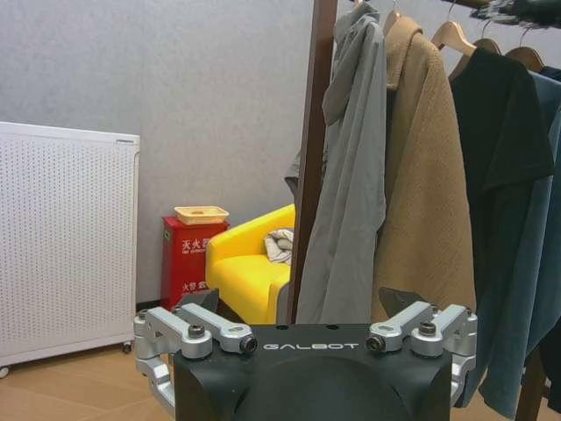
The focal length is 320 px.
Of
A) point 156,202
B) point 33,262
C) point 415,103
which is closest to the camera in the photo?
point 415,103

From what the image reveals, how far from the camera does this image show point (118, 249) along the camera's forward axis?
62.87 inches

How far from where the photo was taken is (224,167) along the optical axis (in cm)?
214.7

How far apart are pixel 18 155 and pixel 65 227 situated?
358 mm

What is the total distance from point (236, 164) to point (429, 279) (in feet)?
5.91

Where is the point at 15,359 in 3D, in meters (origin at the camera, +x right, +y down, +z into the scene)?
(-1.127, 0.663, 1.366)

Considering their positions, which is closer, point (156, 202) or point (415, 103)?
point (415, 103)

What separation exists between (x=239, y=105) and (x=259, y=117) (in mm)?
150

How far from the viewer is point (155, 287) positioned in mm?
1961

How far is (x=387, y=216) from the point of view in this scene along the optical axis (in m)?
0.51

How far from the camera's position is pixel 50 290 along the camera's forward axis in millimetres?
1453

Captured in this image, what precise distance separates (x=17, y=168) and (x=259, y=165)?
1342 millimetres

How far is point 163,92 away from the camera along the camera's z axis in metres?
1.84

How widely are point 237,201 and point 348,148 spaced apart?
172.5 cm

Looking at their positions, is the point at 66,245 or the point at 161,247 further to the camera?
the point at 161,247

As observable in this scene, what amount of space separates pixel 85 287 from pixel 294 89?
172.3cm

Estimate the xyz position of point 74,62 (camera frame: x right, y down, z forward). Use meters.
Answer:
(-0.991, -0.719, 1.561)

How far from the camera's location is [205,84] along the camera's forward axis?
6.432ft

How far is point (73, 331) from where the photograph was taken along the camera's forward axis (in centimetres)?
154.9

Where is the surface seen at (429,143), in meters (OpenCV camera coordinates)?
(0.241, -0.099, 0.491)

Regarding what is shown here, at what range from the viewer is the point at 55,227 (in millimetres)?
1425

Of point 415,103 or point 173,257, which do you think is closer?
point 415,103

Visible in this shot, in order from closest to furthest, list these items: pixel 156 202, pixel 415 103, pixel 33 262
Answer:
pixel 415 103
pixel 33 262
pixel 156 202
